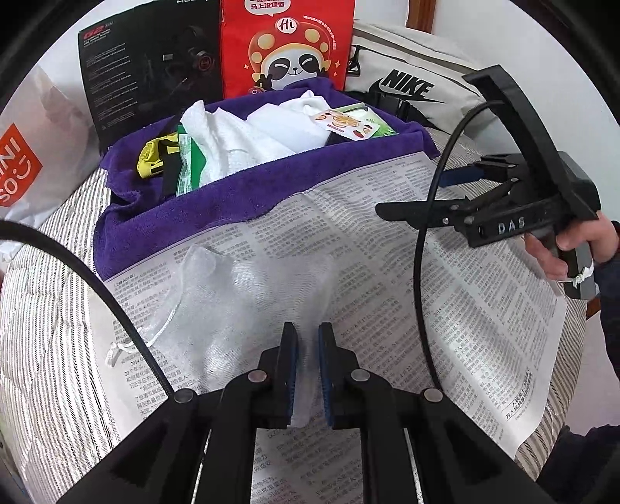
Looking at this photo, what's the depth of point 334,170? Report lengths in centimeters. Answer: Relative to the camera, point 334,170 sits at a depth of 19.4 cm.
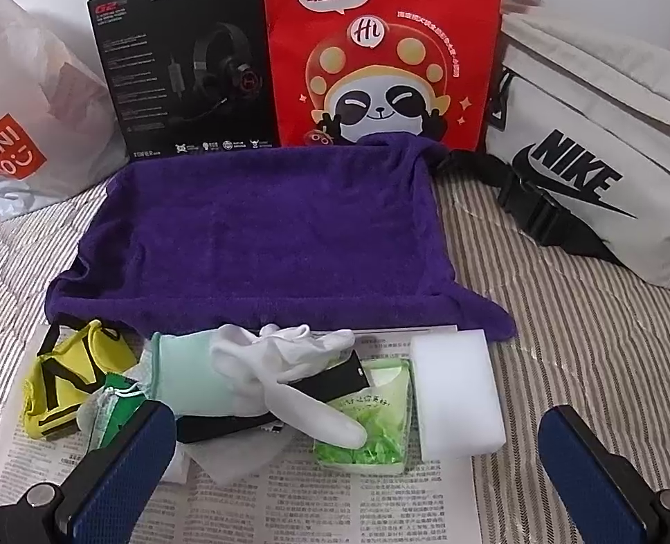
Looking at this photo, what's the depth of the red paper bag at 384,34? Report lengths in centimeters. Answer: Relative to the camera, the red paper bag at 384,34 sits at a depth of 36.7 cm.
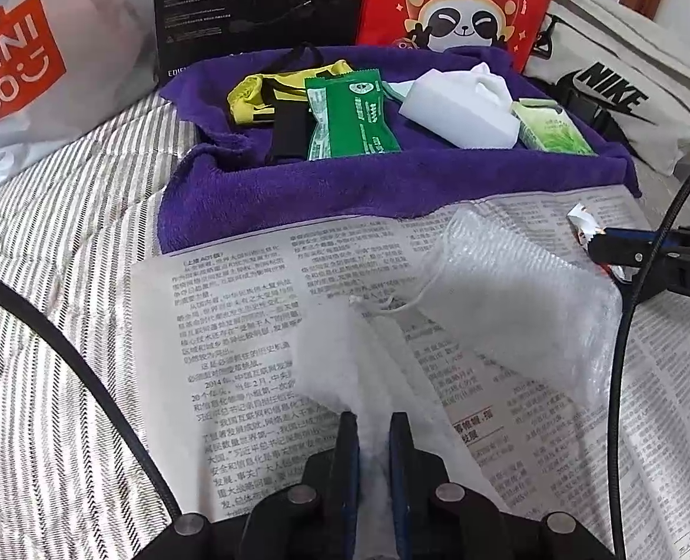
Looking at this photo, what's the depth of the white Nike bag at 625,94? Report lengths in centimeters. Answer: Relative to the camera, the white Nike bag at 625,94 sits at a depth of 31.2 cm.
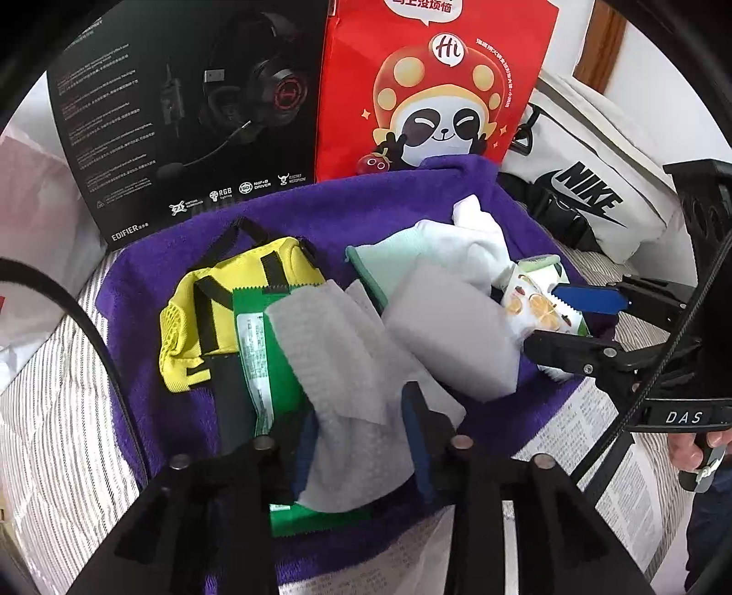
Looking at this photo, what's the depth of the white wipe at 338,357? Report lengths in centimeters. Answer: Relative to the camera, the white wipe at 338,357 sits at a depth of 10.8 cm.
